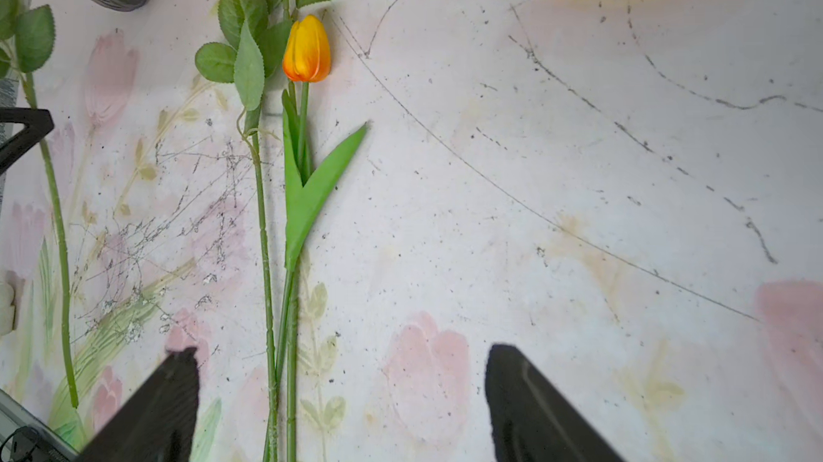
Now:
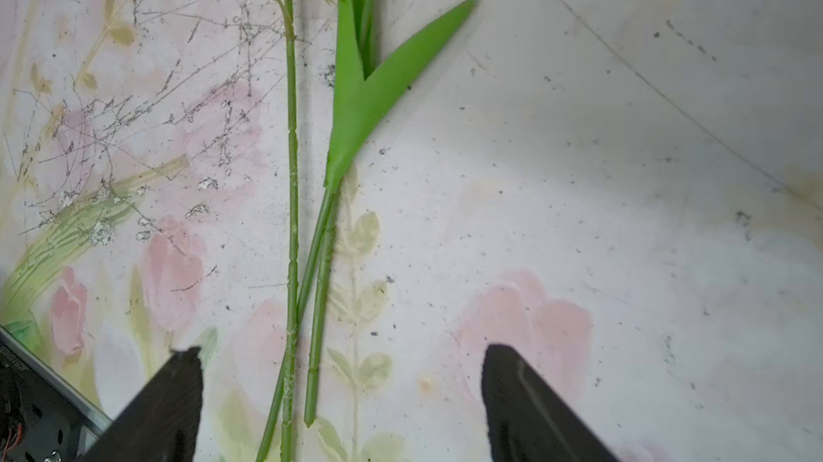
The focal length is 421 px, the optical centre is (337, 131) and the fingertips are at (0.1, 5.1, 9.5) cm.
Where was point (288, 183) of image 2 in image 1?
[262, 268]
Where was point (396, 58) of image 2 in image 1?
[323, 169]
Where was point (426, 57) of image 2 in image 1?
[342, 166]
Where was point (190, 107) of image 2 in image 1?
[195, 220]
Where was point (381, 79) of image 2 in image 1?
[315, 184]
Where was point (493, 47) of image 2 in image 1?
[382, 154]
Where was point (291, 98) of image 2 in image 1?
[261, 206]
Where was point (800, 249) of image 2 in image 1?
[575, 268]
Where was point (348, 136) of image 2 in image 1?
[298, 227]
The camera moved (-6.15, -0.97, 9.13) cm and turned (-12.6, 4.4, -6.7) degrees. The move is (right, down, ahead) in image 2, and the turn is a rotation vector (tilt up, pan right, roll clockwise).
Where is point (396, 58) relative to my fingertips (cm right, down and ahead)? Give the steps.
In image 1: (323, 169)
Lens distortion: small
With the camera's turn undone = (323, 169) rotated by (12.6, -4.4, 6.7) degrees = (291, 72)
Shift in x = 291 - 396 = -105 px
Pixels from centre = 291 - 337 = -46 px
Depth = (focal length * move right - pixels from centre * move ahead) / shift = (421 * (-6.15) - (-46) * 9.13) / (-105) = (-2589.15 - (-419.98)) / (-105) = -2169.17 / (-105) = 20.7 cm
Right of the camera ~ 2.9 cm
Down from the camera ~ -3.3 cm
From the fingertips = (right, down, depth) - fingertips = (2.9, -3.3, 20.7) - (0.1, 5.1, 9.5) = (2.8, -8.4, 11.2) cm
Between the fingers? no
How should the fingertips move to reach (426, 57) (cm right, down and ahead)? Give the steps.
In image 1: (342, 166)
Lens distortion: small
With the camera's turn undone = (342, 166) rotated by (12.6, -4.4, 6.7) degrees = (311, 72)
Shift in x = 311 - 426 = -115 px
Pixels from centre = 311 - 337 = -26 px
Depth = (focal length * move right - pixels from centre * move ahead) / shift = (421 * (-6.15) - (-26) * 9.13) / (-115) = (-2589.15 - (-237.38)) / (-115) = -2351.77 / (-115) = 20.5 cm
Right of the camera ~ 4.3 cm
Down from the camera ~ -3.3 cm
From the fingertips = (right, down, depth) - fingertips = (4.3, -3.3, 20.5) - (0.1, 5.1, 9.5) = (4.2, -8.4, 11.0) cm
Between the fingers? no
